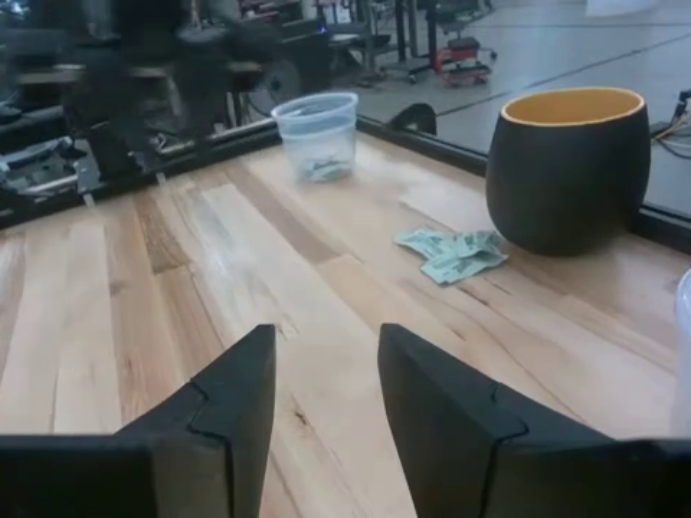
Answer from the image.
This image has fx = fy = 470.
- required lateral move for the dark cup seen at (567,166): Right
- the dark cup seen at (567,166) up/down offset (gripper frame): Up: 0.3 inches
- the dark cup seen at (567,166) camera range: 11.9 inches
